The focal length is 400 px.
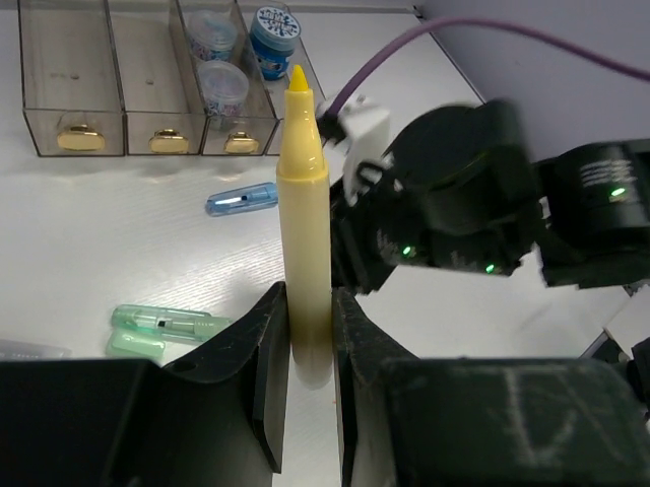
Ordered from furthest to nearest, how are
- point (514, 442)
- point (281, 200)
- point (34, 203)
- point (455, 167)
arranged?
point (34, 203) → point (455, 167) → point (281, 200) → point (514, 442)

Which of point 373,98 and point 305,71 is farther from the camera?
point 373,98

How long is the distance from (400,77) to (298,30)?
9.64 inches

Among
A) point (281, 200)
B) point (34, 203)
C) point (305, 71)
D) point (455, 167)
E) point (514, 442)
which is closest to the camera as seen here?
point (514, 442)

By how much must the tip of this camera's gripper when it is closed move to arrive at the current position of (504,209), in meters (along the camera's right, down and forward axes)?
(0.107, -0.039, 0.077)

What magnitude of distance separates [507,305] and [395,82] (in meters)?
0.415

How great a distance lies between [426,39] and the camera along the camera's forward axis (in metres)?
0.801

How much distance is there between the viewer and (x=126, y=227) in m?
0.390

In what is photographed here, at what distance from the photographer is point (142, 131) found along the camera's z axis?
398 mm

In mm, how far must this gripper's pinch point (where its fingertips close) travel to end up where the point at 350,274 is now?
183

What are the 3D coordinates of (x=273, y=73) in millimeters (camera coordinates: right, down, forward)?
(-75, -245, 550)

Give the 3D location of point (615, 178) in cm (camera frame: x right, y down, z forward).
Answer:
(16.2, -4.0, 22.0)

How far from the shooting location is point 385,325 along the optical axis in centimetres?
45.8

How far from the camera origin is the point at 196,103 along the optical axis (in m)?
0.443

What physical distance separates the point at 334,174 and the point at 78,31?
350 millimetres

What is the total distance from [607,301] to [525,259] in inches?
6.92

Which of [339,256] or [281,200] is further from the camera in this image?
[339,256]

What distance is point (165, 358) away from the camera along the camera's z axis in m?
0.351

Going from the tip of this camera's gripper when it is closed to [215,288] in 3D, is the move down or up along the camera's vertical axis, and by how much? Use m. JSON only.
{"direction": "down", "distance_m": 0.023}

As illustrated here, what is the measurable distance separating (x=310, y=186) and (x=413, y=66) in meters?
0.732

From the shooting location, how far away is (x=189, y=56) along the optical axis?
46.6cm

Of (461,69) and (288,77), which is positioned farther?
(461,69)

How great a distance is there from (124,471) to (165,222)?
41.1 cm

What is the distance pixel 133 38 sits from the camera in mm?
496

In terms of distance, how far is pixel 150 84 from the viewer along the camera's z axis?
0.474m

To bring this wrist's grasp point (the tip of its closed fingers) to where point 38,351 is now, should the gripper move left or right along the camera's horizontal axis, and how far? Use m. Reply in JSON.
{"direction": "left", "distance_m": 0.226}

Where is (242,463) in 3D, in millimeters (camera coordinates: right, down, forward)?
(-13, 34, 62)
